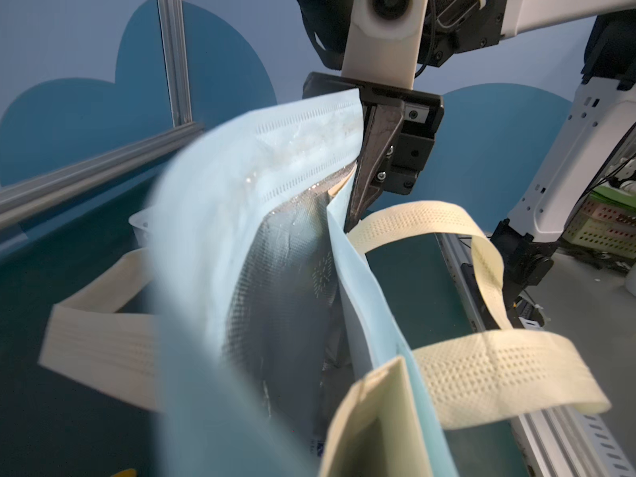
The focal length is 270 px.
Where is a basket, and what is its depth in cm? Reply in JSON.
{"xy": [617, 231], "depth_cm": 73.6}
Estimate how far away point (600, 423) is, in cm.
35.1
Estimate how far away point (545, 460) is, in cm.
30.5
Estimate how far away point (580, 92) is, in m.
0.333
